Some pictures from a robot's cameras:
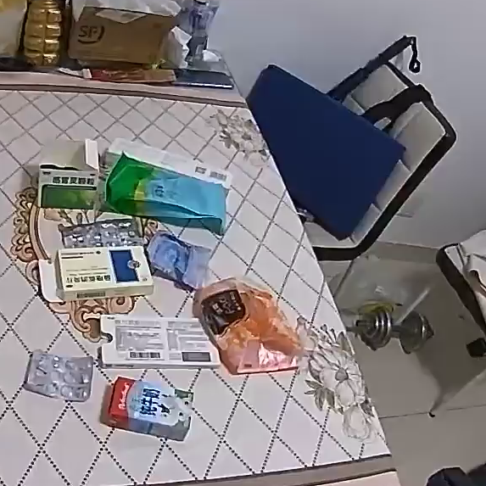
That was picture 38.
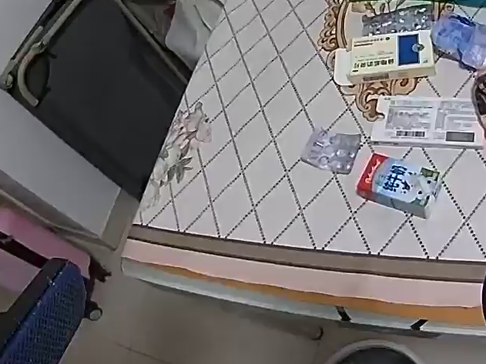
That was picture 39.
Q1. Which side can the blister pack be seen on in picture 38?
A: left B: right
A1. A

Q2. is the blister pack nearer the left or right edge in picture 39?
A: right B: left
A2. A

